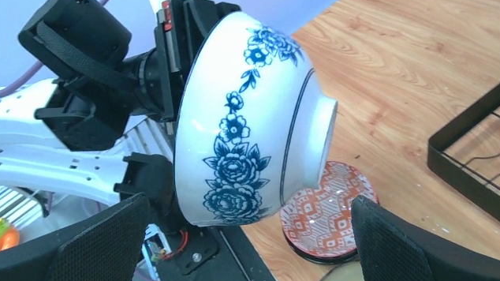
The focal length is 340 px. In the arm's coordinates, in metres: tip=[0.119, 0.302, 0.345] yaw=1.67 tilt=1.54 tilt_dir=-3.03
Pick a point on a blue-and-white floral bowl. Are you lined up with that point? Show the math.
Blue-and-white floral bowl: at (257, 111)
Spot straight below the gripper: (249, 202)
Error right in the image ≈ 0.015 m
Error up in the image ≈ 0.024 m
Image right, in the arm's axes = (cos(yaw), sin(yaw)) = (cos(1.67), sin(1.67)) = (-0.099, 0.995)
Image up, in the arm's axes = (-sin(yaw), cos(yaw)) = (-0.995, -0.099)
Move = error right × image right + error up × image up = 0.015 × (-0.099, 0.995) + 0.024 × (-0.995, -0.099) = (-0.025, 0.013) m
Goal = tip + move = (0.119, 0.302) + (-0.025, 0.013) = (0.094, 0.315) m
Distance to move = √((-0.025)² + 0.013²) = 0.028 m
Lined up (within 0.02 m)? 0.028 ≥ 0.02, so no
